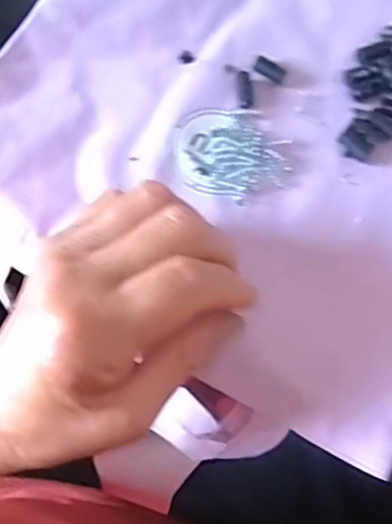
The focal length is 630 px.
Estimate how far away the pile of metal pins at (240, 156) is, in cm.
31.7
